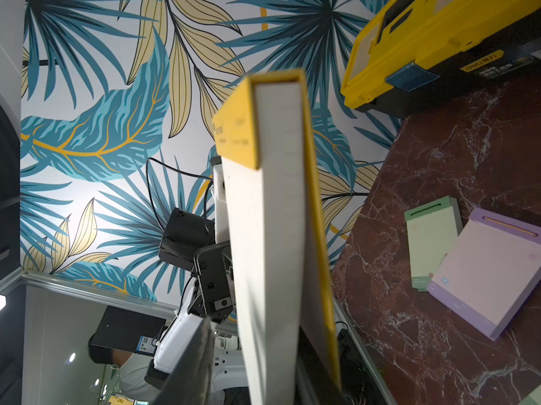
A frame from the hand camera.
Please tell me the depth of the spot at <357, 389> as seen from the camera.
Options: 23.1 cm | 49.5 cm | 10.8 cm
49.5 cm
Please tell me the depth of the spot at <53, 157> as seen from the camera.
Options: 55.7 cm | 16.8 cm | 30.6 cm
55.7 cm
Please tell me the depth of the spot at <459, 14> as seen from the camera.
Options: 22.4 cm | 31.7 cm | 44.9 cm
31.7 cm
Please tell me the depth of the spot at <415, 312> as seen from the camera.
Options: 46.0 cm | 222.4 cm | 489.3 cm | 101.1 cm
46.0 cm
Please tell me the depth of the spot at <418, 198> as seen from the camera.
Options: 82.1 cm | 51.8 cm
51.8 cm
